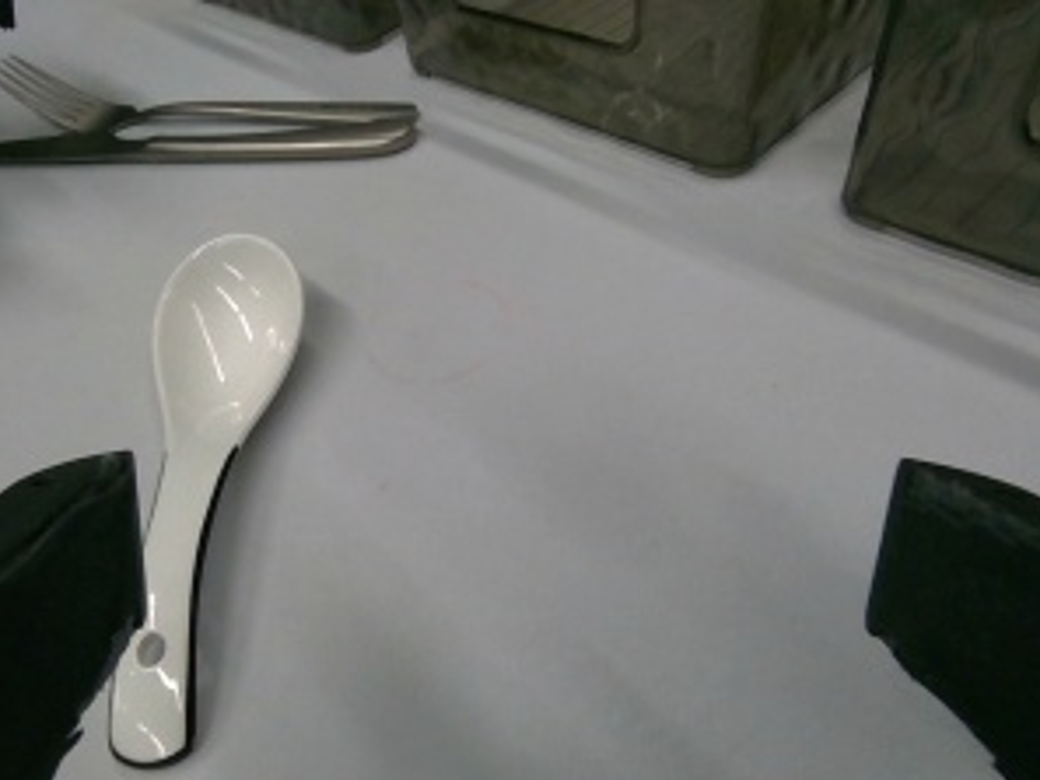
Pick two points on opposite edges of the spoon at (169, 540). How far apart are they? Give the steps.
Physical size: about 13.0 cm
Opposite edges: (113, 751), (250, 237)
Size in the image = sqrt((250 - 113)^2 + (751 - 237)^2) = 532 px
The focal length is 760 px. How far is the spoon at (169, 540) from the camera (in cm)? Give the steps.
Distance from the camera = focal length * physical size / size in the image = 760 * 13.0 / 532 = 18.6 cm
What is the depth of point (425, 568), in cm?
16.0
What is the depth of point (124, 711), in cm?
15.0
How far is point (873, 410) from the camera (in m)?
0.163
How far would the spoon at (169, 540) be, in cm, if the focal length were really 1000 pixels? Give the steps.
Distance from the camera = focal length * physical size / size in the image = 1000 * 13.0 / 532 = 24.4 cm
